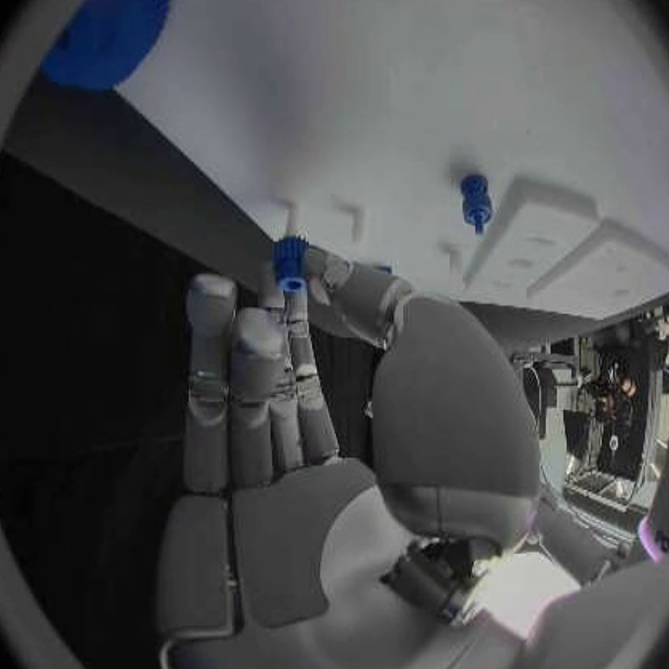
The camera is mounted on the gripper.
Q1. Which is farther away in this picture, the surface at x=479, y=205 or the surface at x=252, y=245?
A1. surface at x=252, y=245

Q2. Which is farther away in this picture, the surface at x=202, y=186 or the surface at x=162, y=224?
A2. surface at x=162, y=224

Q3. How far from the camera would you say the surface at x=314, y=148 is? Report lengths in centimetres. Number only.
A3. 9

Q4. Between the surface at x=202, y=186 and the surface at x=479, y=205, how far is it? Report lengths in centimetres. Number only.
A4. 16

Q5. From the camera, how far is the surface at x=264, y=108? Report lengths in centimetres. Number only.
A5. 7

